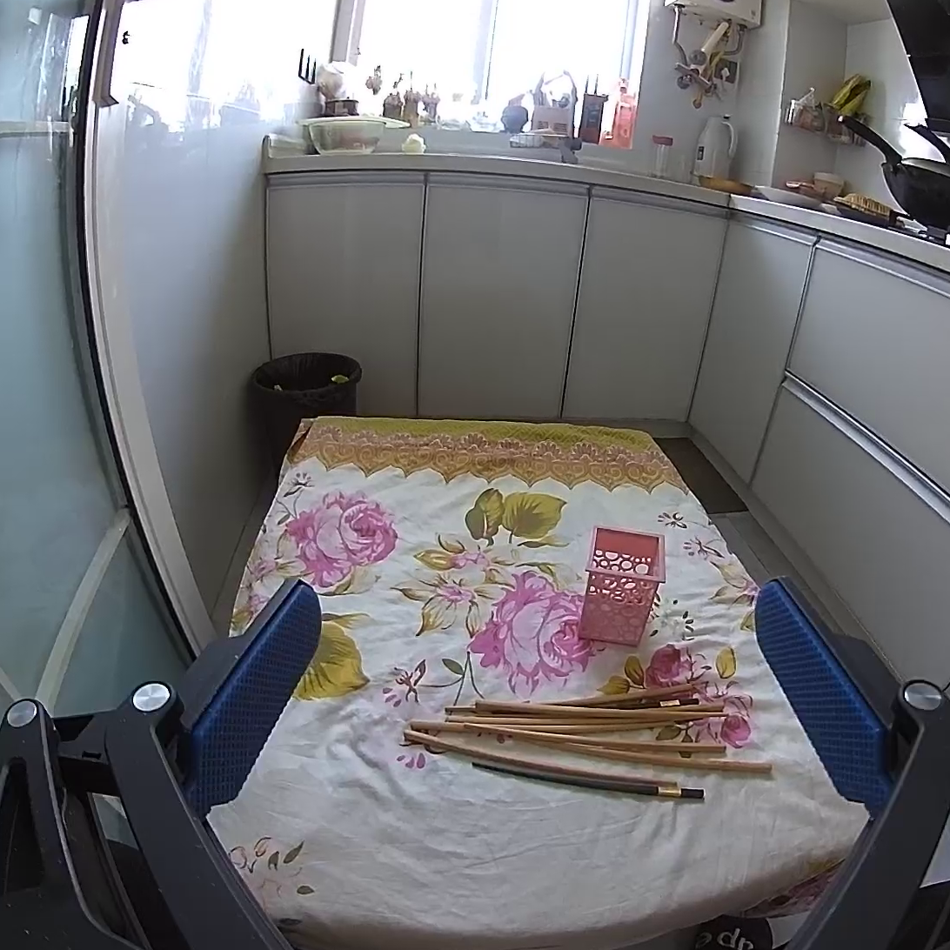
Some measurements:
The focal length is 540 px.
Find the true width of the pink basket. Answer: 2.7 inches
Estimate depth: the wooden chopstick seen at (418, 725). Answer: 16.4 inches
What is the distance between the camera and the floral cloth seen at (384, 850)? Answer: 11.9 inches
